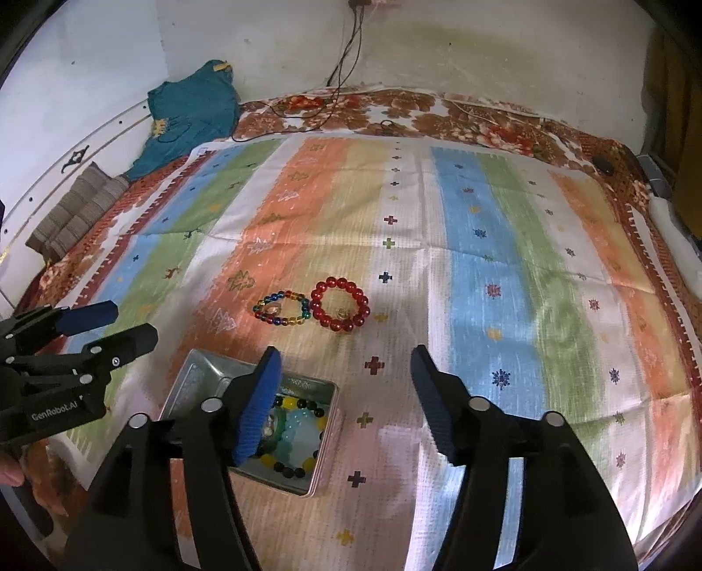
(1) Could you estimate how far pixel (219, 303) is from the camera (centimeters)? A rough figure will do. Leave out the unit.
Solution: 32
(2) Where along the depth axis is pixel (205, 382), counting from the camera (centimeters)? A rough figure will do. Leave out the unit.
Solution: 23
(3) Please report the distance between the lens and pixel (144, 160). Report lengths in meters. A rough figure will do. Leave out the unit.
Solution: 0.65
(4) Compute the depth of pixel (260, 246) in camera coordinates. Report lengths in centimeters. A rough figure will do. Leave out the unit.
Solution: 39
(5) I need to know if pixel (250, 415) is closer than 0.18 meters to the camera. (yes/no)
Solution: Yes
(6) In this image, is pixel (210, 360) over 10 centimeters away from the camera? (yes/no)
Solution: Yes
